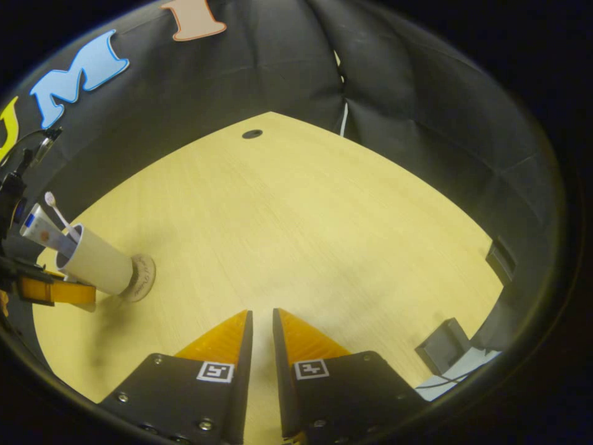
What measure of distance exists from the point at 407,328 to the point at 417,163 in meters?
0.613

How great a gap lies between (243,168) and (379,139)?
1.655 ft

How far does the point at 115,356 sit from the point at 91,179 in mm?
605

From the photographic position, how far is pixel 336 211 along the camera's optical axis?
0.914 ft

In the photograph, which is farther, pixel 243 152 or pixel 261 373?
pixel 243 152

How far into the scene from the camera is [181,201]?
0.342m

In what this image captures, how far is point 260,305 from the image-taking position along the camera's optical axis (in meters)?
0.202

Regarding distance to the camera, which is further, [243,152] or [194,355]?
[243,152]

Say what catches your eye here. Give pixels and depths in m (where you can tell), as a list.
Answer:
- cream cylindrical cup (99, 261): 0.152 m
- round cork coaster (144, 279): 0.226 m
- pale wooden desktop (309, 235): 0.257 m
- small dark box (445, 351)

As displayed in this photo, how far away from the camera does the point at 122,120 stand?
339 millimetres

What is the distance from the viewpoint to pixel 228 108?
53.1 centimetres

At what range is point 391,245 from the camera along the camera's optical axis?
23.5cm

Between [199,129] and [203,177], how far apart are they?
291mm

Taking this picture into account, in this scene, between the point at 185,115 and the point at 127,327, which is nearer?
the point at 127,327

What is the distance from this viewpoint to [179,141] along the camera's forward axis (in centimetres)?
51.9

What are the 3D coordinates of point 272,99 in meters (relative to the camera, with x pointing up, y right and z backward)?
(0.477, -0.054, -0.573)

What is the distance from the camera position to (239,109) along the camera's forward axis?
55.4 centimetres

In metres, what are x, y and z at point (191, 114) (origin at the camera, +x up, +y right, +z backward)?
(0.383, -0.289, -0.474)
